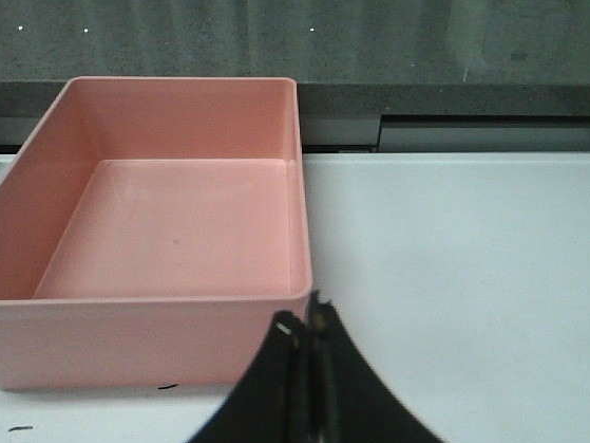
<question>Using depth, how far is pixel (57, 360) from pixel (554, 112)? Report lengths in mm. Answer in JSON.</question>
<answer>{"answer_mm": 569}</answer>
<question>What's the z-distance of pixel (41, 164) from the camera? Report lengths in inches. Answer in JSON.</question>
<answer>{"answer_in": 18.5}</answer>
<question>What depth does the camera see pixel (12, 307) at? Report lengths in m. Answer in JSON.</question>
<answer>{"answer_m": 0.315}</answer>
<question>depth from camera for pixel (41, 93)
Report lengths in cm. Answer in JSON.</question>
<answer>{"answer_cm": 57.2}</answer>
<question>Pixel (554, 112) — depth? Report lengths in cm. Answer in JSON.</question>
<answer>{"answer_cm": 60.6}</answer>
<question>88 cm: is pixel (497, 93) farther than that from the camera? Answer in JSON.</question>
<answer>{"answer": false}</answer>
